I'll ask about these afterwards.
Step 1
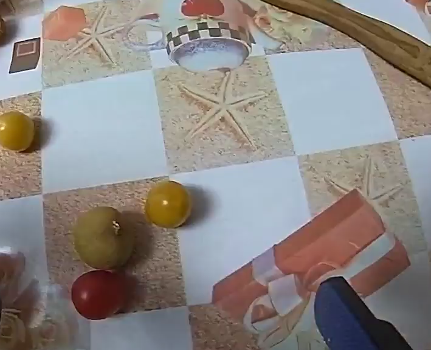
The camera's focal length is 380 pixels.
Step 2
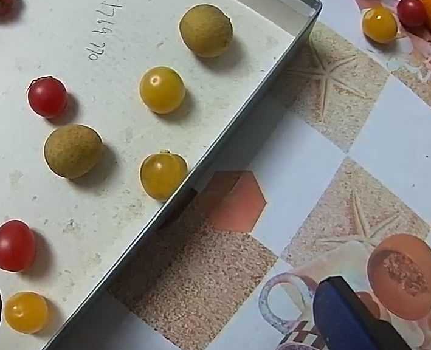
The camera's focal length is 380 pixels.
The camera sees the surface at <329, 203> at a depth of 7 inches.
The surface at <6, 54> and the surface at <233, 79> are 5 inches apart.
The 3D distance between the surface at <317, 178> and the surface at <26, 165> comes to 6 inches.
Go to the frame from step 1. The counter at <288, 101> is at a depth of 8 inches.
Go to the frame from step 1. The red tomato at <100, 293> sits 6 inches from the camera.
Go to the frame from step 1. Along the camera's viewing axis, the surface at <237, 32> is 8 inches out.
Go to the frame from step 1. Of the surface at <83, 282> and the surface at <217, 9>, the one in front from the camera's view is the surface at <83, 282>.
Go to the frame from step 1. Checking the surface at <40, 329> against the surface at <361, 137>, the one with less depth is the surface at <40, 329>.
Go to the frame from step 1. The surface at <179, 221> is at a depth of 6 inches.
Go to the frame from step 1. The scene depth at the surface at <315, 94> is 8 inches.
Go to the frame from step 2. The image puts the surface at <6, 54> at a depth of 7 inches.
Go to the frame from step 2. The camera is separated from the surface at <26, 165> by 7 inches.
